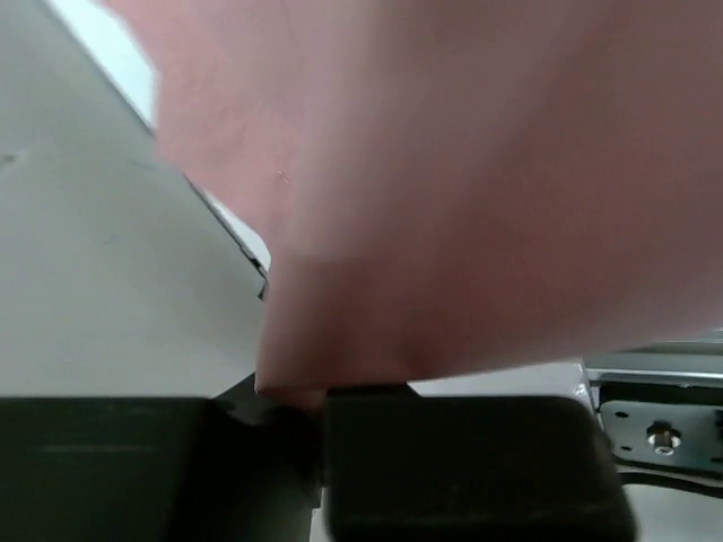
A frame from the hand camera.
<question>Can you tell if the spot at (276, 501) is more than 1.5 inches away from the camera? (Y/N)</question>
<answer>Y</answer>
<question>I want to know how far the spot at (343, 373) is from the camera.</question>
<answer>9.4 centimeters</answer>
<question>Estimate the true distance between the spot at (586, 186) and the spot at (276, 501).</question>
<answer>10.8 centimeters</answer>
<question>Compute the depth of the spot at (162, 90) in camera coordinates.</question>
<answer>18.1 centimeters</answer>
